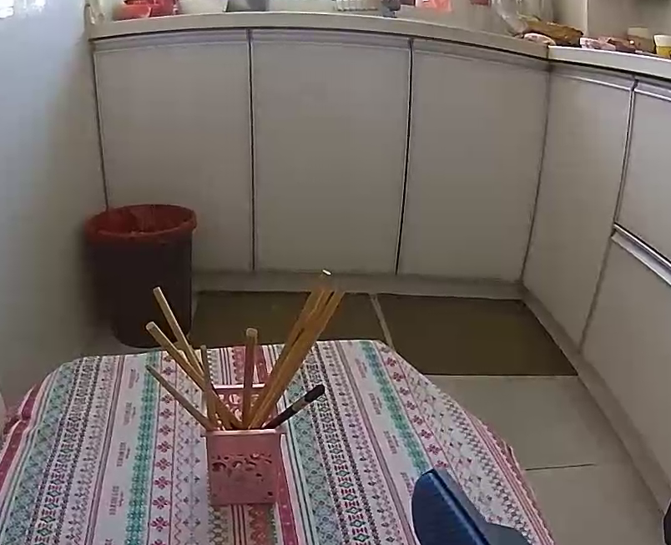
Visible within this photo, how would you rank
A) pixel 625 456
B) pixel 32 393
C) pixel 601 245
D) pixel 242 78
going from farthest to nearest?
pixel 242 78 > pixel 601 245 > pixel 625 456 > pixel 32 393

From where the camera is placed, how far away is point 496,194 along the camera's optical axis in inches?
55.42

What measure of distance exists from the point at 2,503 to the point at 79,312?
0.74 metres

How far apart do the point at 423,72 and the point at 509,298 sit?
728 mm

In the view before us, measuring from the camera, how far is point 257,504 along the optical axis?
1.571 feet

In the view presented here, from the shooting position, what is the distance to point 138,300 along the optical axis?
1.13 meters

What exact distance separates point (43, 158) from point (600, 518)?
1.28m

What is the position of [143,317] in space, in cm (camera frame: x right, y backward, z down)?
(-45.2, -115.3, 10.3)

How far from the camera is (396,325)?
138.5 cm

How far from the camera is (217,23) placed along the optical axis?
1137mm

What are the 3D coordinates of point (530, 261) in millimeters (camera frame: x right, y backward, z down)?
(592, -1478, -45)

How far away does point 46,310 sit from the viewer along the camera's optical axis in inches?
35.88

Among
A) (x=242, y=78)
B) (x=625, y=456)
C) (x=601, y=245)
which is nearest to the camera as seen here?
(x=625, y=456)

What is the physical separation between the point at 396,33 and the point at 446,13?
0.67 m

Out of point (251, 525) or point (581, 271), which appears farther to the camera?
point (581, 271)

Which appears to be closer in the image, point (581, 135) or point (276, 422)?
point (276, 422)

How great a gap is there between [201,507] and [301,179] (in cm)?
99.9

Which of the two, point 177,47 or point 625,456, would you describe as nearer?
point 625,456

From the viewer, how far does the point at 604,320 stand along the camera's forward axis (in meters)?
1.08

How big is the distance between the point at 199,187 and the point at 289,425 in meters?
0.88

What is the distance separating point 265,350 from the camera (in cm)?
71.4

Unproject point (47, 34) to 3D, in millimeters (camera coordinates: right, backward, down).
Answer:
(-549, -858, -514)

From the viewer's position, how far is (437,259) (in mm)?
1480
